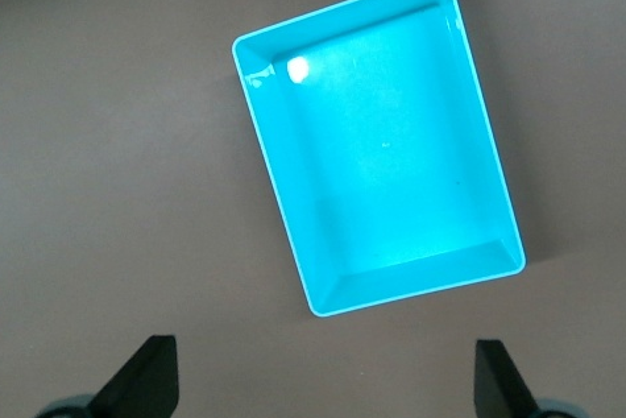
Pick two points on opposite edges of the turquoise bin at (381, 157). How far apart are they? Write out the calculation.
Physical span ≈ 32.2 cm
Edge pixels: (338, 4), (421, 295)
Apparent span = √((421 − 338)² + (295 − 4)²) = 303 px
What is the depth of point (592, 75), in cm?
58.5
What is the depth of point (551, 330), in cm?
62.7
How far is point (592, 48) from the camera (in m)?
0.582
